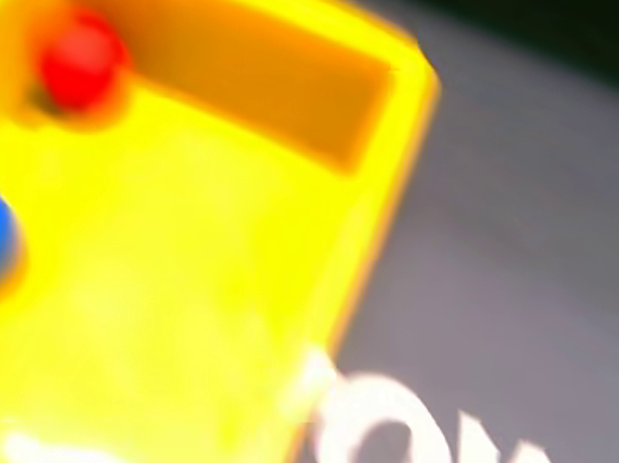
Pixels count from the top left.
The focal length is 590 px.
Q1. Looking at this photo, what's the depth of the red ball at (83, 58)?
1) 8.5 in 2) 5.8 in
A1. 1

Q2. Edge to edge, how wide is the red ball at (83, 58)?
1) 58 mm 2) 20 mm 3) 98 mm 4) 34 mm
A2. 4

